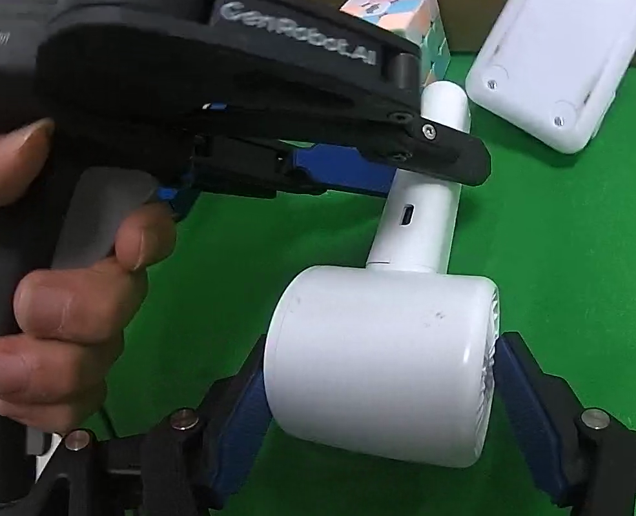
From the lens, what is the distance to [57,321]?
0.10m

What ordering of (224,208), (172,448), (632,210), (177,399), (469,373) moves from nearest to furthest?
(172,448)
(469,373)
(632,210)
(177,399)
(224,208)

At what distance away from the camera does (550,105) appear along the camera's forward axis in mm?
161

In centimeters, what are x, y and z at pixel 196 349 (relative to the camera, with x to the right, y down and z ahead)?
(-7.1, 5.3, 21.9)

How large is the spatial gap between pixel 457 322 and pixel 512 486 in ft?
0.26

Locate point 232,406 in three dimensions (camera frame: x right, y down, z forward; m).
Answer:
(-0.022, 0.037, 0.095)

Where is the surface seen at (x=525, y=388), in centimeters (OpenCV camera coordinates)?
(5.0, 3.4, 8.6)

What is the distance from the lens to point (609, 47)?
13.5 centimetres

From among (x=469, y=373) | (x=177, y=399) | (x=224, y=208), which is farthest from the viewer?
(x=224, y=208)

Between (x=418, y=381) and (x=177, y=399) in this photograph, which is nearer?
(x=418, y=381)

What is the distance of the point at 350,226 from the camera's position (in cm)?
21.5

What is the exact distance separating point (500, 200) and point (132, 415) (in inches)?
9.66

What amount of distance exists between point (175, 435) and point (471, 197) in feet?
0.56

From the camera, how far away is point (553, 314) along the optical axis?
145mm

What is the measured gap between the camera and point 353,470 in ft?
0.49

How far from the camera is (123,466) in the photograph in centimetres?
7.4

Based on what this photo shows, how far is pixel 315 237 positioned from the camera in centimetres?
22.2

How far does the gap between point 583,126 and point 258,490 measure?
0.23 meters

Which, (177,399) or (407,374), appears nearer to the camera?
(407,374)

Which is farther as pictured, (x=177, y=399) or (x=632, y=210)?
(x=177, y=399)

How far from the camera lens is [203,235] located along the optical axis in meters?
0.27

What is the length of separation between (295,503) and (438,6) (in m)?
0.29

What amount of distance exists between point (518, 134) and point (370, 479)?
191 mm
